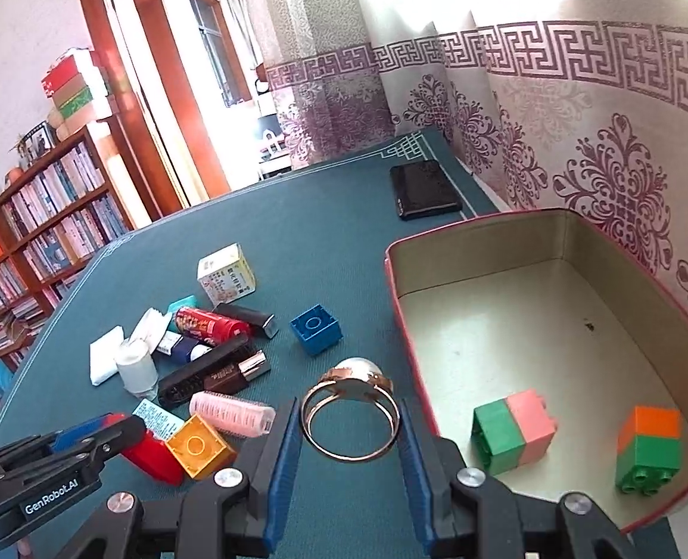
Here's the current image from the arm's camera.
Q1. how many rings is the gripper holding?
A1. just one

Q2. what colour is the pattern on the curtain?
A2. the pattern on the curtain is purple.

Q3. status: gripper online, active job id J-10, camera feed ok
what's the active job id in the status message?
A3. the active job id is J-10.

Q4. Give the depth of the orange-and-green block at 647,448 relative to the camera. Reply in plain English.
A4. Close to 127 millimetres.

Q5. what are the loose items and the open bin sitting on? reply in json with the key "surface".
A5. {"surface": "table with a dark teal cover"}

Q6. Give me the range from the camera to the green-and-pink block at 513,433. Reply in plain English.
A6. The green-and-pink block at 513,433 sits about 164 millimetres away.

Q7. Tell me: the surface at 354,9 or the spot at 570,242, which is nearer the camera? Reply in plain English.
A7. The spot at 570,242 is closer to the camera.

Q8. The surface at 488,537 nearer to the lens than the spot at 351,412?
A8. Yes.

